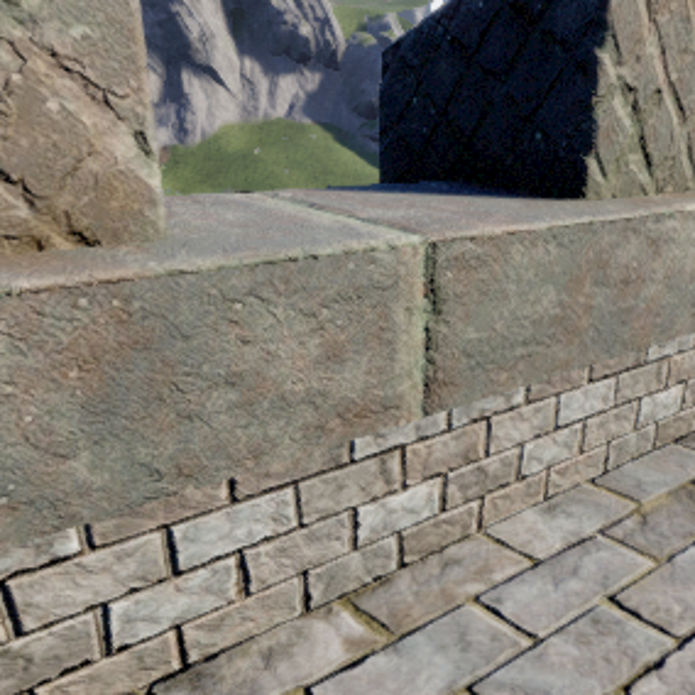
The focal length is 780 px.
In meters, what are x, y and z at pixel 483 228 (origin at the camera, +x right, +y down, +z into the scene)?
(0.42, -0.34, 2.43)

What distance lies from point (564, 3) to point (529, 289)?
1126mm

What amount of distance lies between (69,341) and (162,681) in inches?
36.5

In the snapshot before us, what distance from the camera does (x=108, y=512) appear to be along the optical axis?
6.08ft

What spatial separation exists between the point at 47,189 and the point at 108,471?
2.03ft

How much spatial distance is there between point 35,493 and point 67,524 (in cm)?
11

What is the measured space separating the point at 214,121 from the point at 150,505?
89323mm

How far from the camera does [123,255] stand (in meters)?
1.92

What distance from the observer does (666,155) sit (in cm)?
330

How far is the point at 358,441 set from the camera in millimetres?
2271

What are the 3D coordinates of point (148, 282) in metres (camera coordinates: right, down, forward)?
(-0.40, -0.12, 1.79)

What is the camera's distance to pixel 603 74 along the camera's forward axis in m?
2.94

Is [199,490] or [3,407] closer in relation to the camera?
[3,407]

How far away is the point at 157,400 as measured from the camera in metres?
1.86

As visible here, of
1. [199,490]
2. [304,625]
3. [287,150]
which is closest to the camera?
[199,490]

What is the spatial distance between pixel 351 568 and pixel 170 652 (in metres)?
0.59

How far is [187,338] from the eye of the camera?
1.88 meters

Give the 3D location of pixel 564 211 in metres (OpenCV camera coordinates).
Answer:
(0.76, -0.45, 2.78)

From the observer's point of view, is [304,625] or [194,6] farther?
[194,6]

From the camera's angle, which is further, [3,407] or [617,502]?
[617,502]

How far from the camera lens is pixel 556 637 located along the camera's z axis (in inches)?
83.3

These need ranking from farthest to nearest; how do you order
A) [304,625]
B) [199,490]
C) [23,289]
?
[304,625]
[199,490]
[23,289]

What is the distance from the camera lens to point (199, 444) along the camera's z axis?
1954 mm
